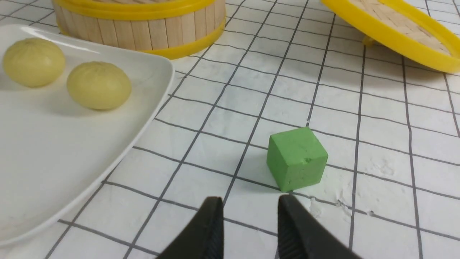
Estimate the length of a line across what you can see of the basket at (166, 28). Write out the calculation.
Real size ~ 20.0 cm
Opposite edges: (60, 29), (223, 29)
Size in the image = 223 - 60 = 163 px
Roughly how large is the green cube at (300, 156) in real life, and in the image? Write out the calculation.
Real size ~ 4.9 cm
Opposite edges: (268, 166), (325, 150)
Size in the image = sqrt((325 - 268)**2 + (166 - 150)**2) = 59 px
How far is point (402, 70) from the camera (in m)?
0.397
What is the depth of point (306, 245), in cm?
8.1
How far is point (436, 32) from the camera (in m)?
0.458
